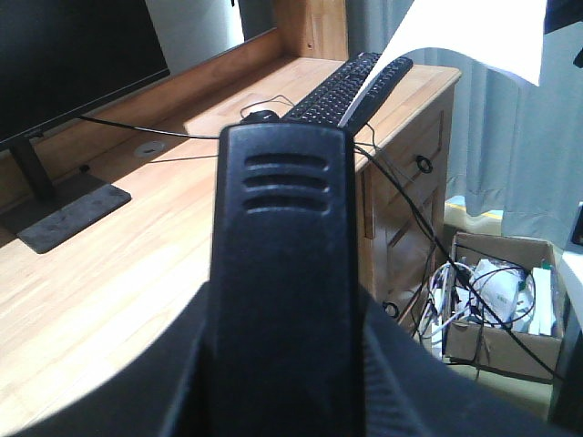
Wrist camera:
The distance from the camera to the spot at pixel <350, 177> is 4.0in.
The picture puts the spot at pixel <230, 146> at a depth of 4.1in.
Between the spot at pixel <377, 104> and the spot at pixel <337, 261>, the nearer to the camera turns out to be the spot at pixel <337, 261>.
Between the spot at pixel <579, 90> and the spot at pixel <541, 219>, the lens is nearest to the spot at pixel <579, 90>.
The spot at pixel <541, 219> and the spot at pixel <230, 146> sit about 62.5in from each other.
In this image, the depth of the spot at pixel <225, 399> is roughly 3.5in.
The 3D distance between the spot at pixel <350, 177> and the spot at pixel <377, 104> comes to 32.5in.
